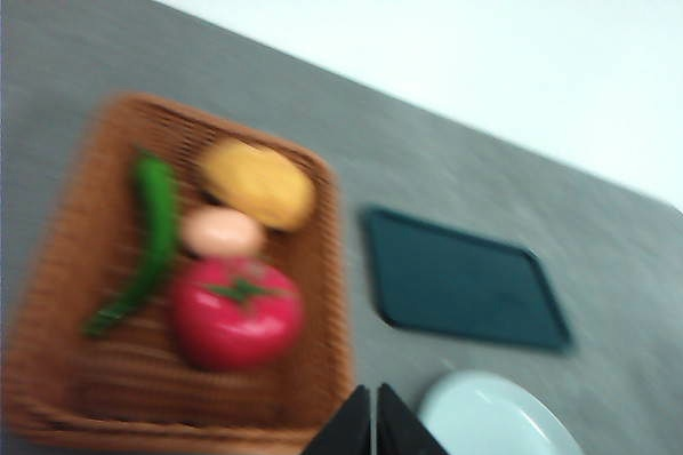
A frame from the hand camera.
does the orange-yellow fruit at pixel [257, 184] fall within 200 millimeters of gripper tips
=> No
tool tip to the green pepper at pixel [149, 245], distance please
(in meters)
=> 0.31 meters
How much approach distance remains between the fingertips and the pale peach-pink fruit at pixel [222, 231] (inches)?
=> 11 inches
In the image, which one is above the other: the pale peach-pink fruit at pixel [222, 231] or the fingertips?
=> The pale peach-pink fruit at pixel [222, 231]
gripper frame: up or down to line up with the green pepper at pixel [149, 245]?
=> Down
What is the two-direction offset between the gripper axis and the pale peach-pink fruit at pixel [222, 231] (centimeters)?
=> 12 centimeters to the left and 4 centimeters down
